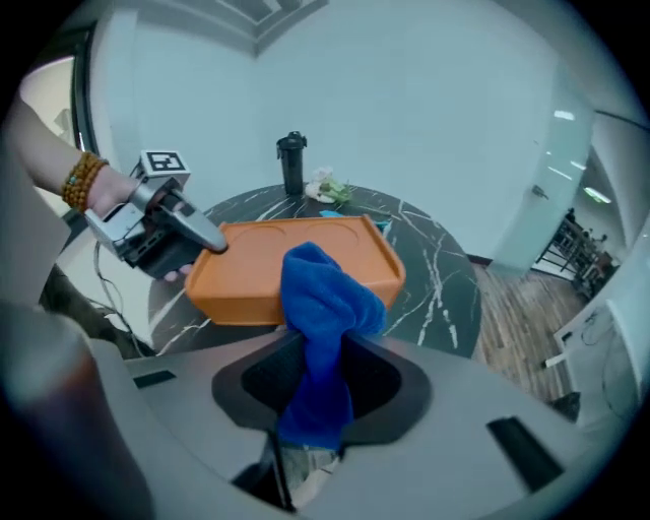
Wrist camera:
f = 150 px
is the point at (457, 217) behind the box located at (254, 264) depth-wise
yep
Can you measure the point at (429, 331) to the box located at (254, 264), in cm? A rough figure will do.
about 25 cm
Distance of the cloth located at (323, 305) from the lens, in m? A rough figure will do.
about 0.10 m
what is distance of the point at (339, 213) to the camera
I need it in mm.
about 431 mm
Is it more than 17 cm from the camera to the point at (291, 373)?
nope
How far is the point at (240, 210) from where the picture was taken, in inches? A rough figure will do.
about 18 in
